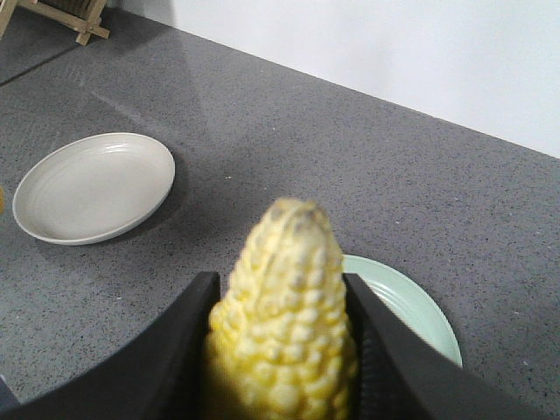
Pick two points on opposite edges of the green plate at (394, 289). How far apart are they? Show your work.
Actual size: about 12.0 cm
Edges: (355, 255), (458, 345)
Apparent size = sqrt((458 - 355)^2 + (345 - 255)^2) = 137 px
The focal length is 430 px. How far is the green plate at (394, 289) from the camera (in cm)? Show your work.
Distance = focal length * actual size / apparent size = 430 * 12.0 / 137 = 37.7 cm
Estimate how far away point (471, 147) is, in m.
0.572
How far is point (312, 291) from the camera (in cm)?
8.5
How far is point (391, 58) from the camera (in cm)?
62.0
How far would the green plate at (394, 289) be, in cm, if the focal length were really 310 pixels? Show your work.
Distance = focal length * actual size / apparent size = 310 * 12.0 / 137 = 27.2 cm
